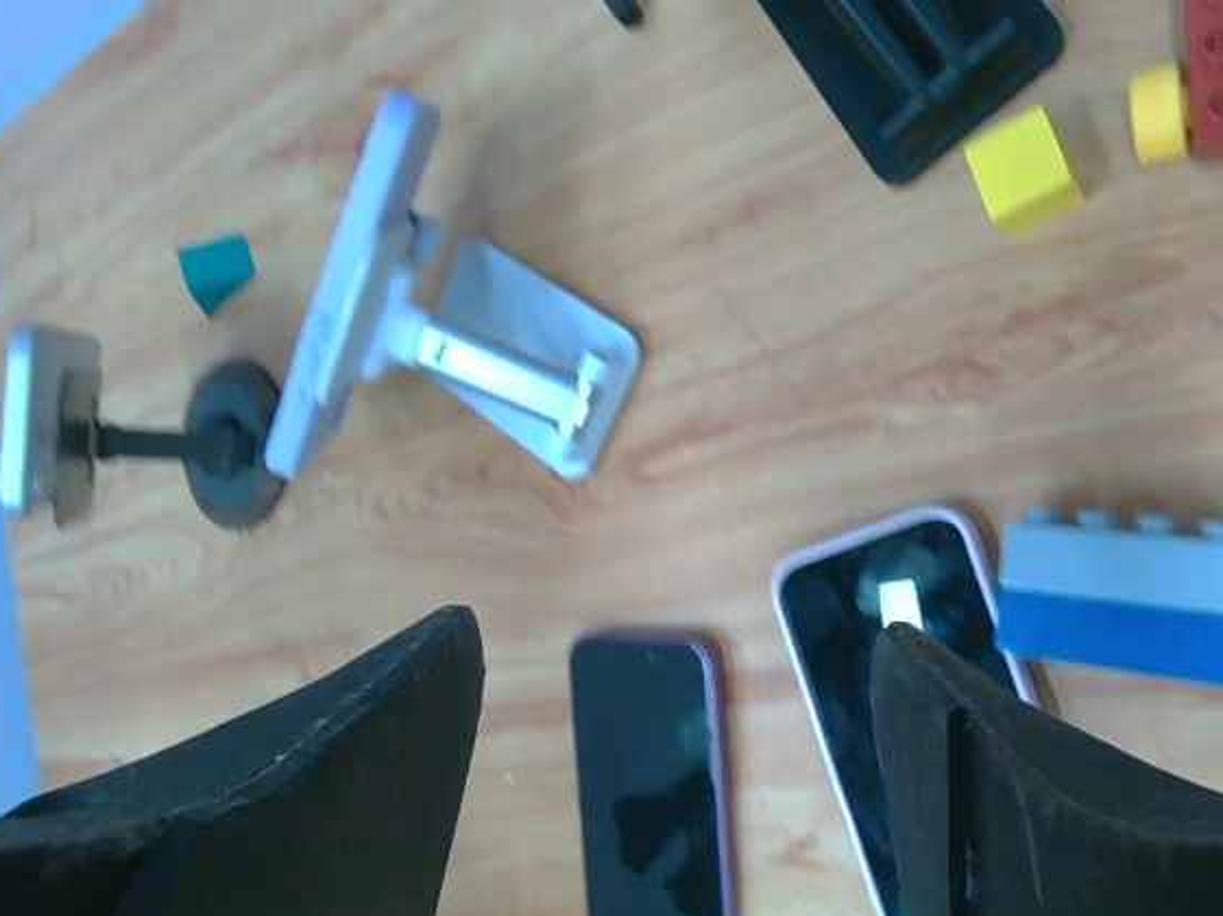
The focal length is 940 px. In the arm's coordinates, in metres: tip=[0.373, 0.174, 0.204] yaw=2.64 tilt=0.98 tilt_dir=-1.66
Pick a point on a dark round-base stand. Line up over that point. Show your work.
Dark round-base stand: at (232, 441)
Going straight down, the gripper lands at: (983, 567)
Error right in the image ≈ -0.386 m
Error up in the image ≈ 0.057 m
Image right, in the arm's axes = (cos(yaw), sin(yaw)) = (cos(2.64), sin(2.64)) = (-0.877, 0.481)
Image up, in the arm's axes = (-sin(yaw), cos(yaw)) = (-0.481, -0.877)
Move = error right × image right + error up × image up = -0.386 × (-0.877, 0.481) + 0.057 × (-0.481, -0.877) = (0.311, -0.236) m
New position = tip + move = (0.373, 0.174) + (0.311, -0.236) = (0.684, -0.062) m
Length of the move = √(0.311² + (-0.236)²) = 0.390 m
Lined up to begin with (within 0.02 m)? 0.390 ≥ 0.02, so no
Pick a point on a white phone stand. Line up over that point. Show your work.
White phone stand: at (526, 371)
Going straight down, the gripper lands at: (983, 567)
Error right in the image ≈ -0.162 m
Error up in the image ≈ 0.072 m
Image right, in the arm's axes = (cos(yaw), sin(yaw)) = (cos(2.64), sin(2.64)) = (-0.877, 0.481)
Image up, in the arm's axes = (-sin(yaw), cos(yaw)) = (-0.481, -0.877)
Move = error right × image right + error up × image up = -0.162 × (-0.877, 0.481) + 0.072 × (-0.481, -0.877) = (0.107, -0.141) m
New position = tip + move = (0.373, 0.174) + (0.107, -0.141) = (0.480, 0.033) m
Length of the move = √(0.107² + (-0.141)²) = 0.177 m
Lined up to begin with (within 0.02 m)? 0.177 ≥ 0.02, so no
